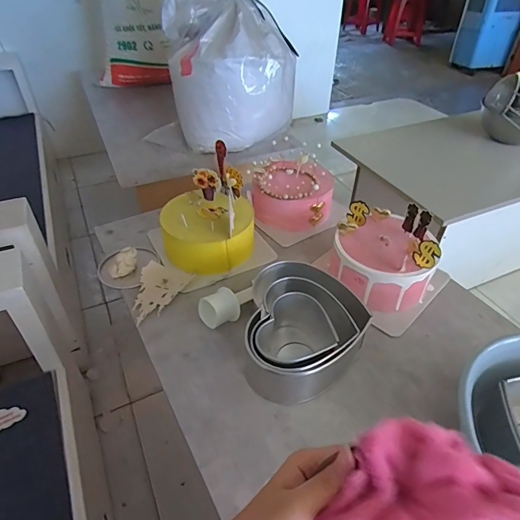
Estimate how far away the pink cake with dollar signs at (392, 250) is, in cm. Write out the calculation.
Edges: (331, 256), (440, 256)
True size ~ 19.4 cm
Size in the image = 440 - 331 = 109 px
Focal length ~ 380 px
Depth = focal length * true size / size in the image = 380 * 19.4 / 109 = 67.6 cm
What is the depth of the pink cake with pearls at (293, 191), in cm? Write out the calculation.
Edges: (251, 195), (332, 195)
True size ~ 17.9 cm
Size in the image = 332 - 251 = 81 px
Depth = focal length * true size / size in the image = 380 * 17.9 / 81 = 84.0 cm
